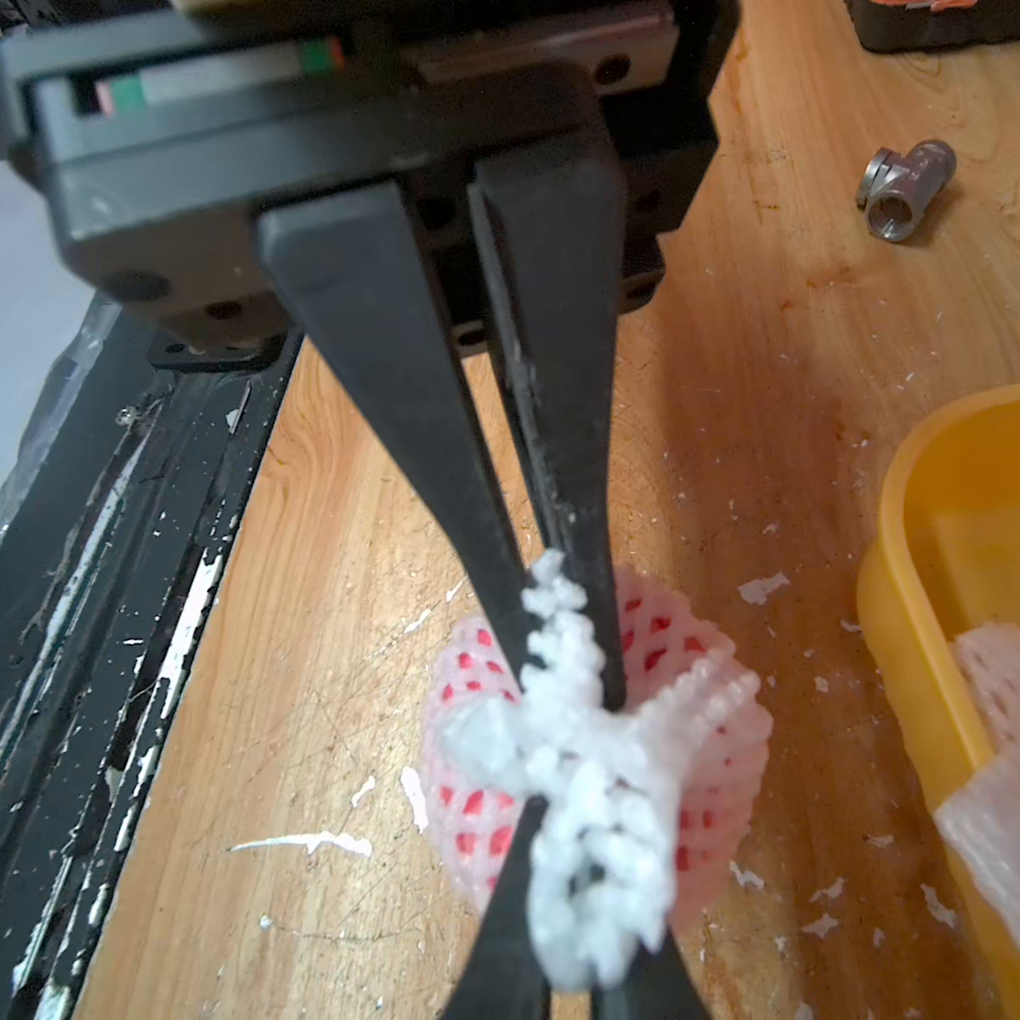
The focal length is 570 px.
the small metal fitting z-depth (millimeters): 286
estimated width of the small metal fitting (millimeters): 35
